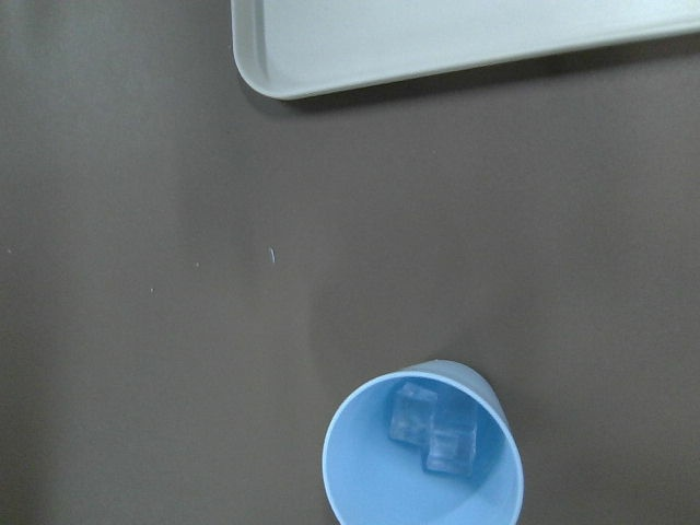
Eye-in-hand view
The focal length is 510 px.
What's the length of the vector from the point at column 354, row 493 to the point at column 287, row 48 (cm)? Approx. 24.2cm
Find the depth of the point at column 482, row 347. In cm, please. Approx. 26.4cm
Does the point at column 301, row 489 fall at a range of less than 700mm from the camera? Yes
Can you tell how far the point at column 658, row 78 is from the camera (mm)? Approx. 240mm
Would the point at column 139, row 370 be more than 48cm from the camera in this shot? No
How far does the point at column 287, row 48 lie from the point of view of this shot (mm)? Approx. 297mm
